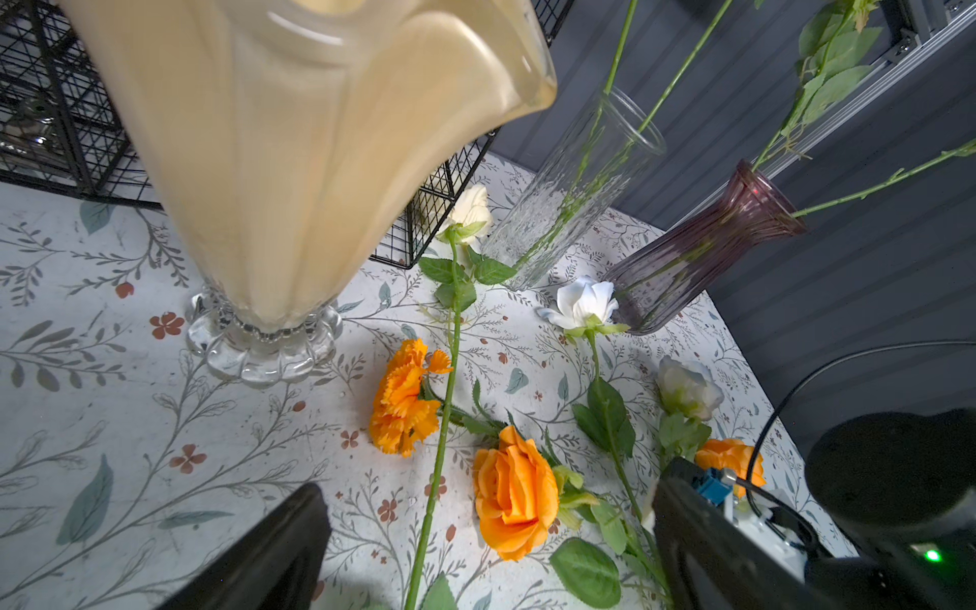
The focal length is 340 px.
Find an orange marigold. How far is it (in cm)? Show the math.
Pixel: (404, 416)
Edges: (377, 390), (439, 405)
Apparent size = √((439 - 377)² + (405 - 390)²) = 64 px
Actual size ≈ 4.3 cm
Distance = focal length · actual size / apparent size = 340 · 4.3 / 64 = 22.8 cm
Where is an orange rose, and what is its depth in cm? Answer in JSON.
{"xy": [516, 492], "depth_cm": 20.5}
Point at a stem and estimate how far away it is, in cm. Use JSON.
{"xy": [455, 341], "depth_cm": 30.0}
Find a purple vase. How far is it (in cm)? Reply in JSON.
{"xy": [666, 274], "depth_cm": 43.0}
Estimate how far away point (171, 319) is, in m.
0.212
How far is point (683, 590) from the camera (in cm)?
8.1
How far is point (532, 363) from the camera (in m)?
0.353
